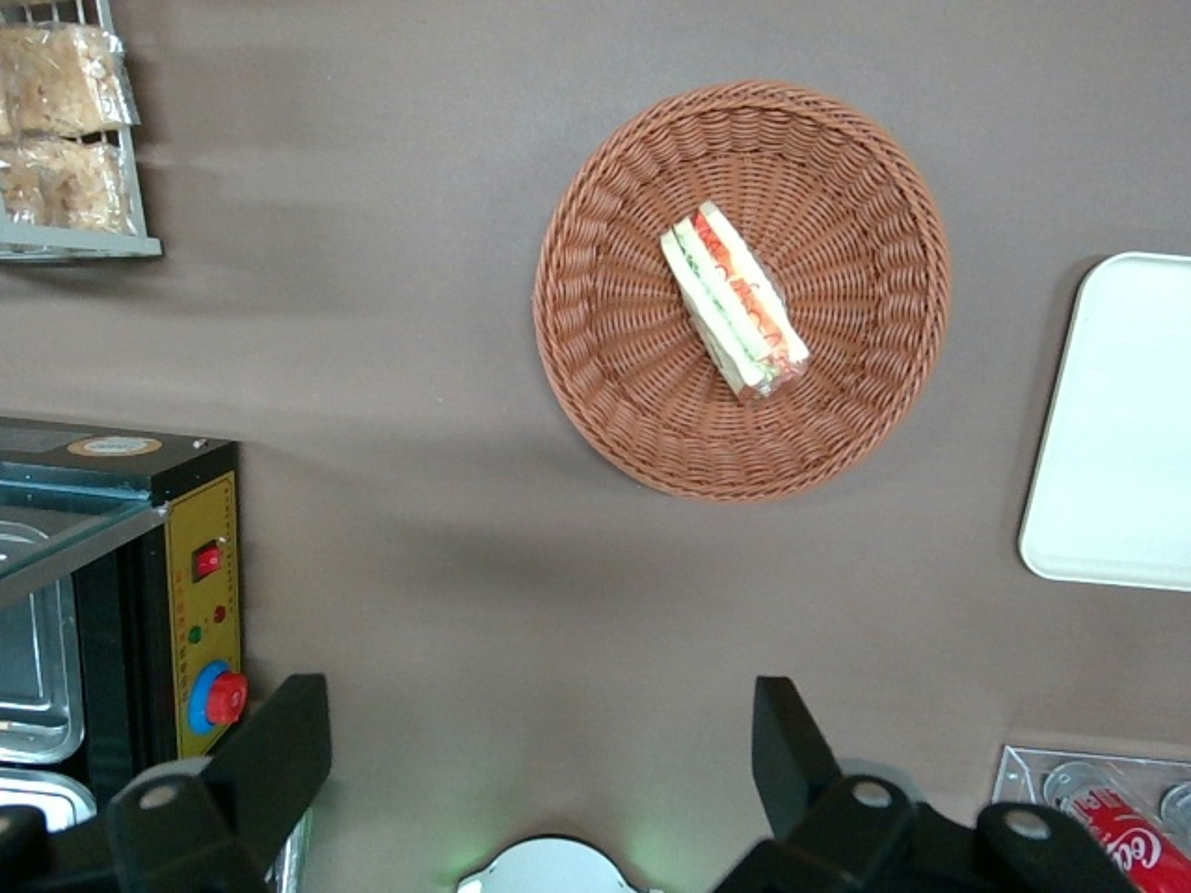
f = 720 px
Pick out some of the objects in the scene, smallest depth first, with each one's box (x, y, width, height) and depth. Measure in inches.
packaged bread: [661, 201, 149, 201], 18.2 in
black toaster oven: [0, 419, 248, 401], 19.2 in
packaged bread: [0, 22, 138, 116], 20.0 in
packaged bread: [0, 138, 136, 96], 20.7 in
round wicker basket: [534, 82, 415, 418], 21.1 in
white tray: [1020, 253, 171, 337], 23.3 in
red soda can: [1044, 761, 147, 132], 25.2 in

